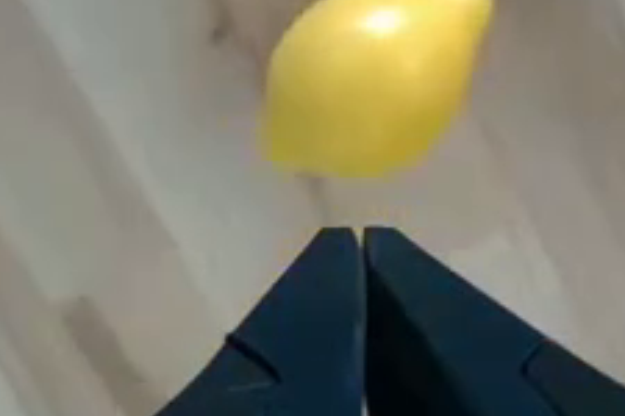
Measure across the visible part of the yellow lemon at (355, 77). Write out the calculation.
Physical size ≈ 4.7 cm
Edges: (265, 77), (470, 77)
Size in the image = 470 − 265 = 205 px
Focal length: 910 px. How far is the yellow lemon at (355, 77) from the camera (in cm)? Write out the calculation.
Depth = focal length × physical size / size in the image = 910 × 4.7 / 205 = 20.9 cm
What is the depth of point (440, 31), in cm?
19.9
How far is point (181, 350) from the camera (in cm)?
26.6
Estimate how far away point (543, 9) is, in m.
0.23
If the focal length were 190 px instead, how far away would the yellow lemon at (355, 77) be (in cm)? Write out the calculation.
Depth = focal length × physical size / size in the image = 190 × 4.7 / 205 = 4.4 cm
